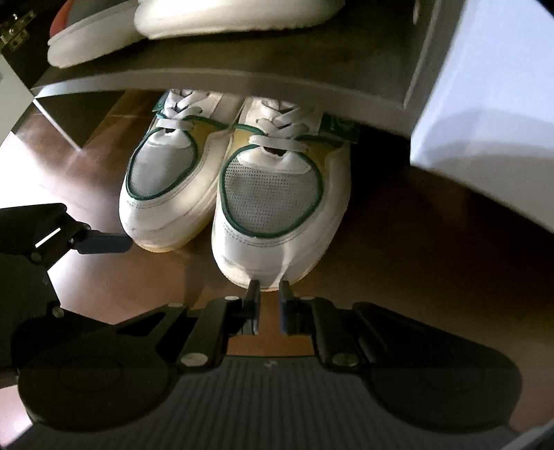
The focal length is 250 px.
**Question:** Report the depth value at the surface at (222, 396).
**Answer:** 4.4 cm

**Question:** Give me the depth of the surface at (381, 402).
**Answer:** 3.9 cm

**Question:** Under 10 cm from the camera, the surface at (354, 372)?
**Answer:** yes

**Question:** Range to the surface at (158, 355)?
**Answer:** 5.5 cm

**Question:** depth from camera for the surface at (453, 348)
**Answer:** 5.1 cm

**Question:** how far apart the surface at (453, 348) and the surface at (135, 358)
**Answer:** 8.5 cm

